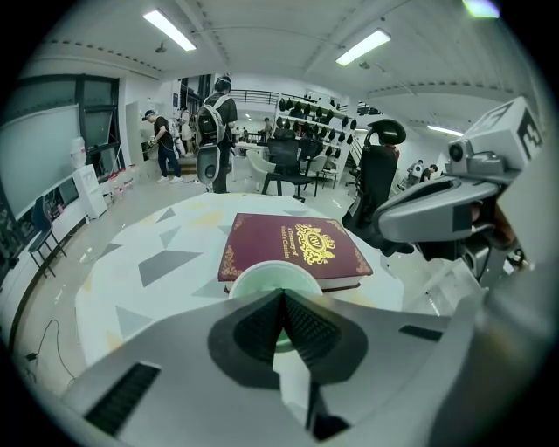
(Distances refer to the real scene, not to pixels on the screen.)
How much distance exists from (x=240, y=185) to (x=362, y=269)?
8.577ft

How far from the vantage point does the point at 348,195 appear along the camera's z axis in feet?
9.47

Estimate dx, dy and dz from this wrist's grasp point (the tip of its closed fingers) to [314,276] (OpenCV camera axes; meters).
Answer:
(0.038, 0.012, 0.048)

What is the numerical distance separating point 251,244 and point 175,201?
2.24 meters

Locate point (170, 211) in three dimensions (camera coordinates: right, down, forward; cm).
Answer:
(-29.6, -3.6, 30.0)

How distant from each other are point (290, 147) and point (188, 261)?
84.09 inches

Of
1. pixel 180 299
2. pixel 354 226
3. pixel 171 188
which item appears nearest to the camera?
pixel 180 299

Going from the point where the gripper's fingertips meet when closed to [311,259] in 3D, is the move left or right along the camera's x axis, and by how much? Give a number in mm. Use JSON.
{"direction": "right", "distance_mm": 38}

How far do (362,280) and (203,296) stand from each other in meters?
0.27

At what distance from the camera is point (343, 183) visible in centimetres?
366.6

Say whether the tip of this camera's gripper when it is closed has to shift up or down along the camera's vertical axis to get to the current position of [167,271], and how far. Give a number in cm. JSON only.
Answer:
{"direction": "down", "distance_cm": 2.3}

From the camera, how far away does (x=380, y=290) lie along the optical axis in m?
0.19

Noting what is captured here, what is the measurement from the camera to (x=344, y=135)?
2719mm

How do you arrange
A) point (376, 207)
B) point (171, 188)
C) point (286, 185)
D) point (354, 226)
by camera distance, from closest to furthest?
point (376, 207) < point (354, 226) < point (286, 185) < point (171, 188)

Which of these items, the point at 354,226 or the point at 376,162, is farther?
the point at 354,226

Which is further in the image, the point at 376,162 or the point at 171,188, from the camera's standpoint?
the point at 171,188

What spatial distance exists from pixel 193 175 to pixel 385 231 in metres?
3.54

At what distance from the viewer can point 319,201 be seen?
234.4 cm

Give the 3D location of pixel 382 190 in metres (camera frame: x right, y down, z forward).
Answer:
(0.622, -0.206, 0.663)

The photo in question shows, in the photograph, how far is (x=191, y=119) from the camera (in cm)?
305.8

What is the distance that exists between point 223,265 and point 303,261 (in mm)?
106

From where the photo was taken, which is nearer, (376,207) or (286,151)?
(376,207)

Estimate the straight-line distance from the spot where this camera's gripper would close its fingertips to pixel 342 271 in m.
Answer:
0.10

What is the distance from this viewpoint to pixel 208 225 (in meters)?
0.28

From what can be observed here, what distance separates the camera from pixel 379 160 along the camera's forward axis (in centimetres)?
61.8

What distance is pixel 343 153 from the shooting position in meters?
3.03

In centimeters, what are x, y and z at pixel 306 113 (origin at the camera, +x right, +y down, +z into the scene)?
(60.7, -248.2, 239.6)
